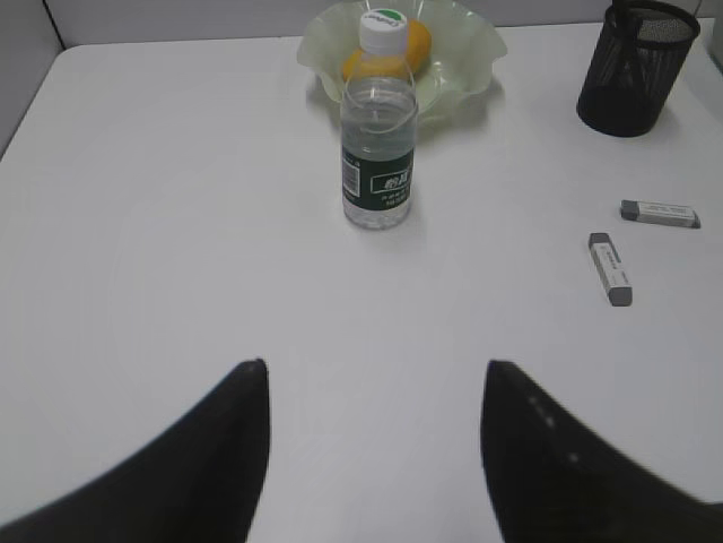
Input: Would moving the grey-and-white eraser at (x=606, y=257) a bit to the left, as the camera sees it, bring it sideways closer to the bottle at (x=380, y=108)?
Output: yes
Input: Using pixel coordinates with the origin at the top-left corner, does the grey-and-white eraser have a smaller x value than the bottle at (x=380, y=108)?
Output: no
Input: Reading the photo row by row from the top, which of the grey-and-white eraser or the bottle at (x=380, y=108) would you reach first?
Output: the bottle
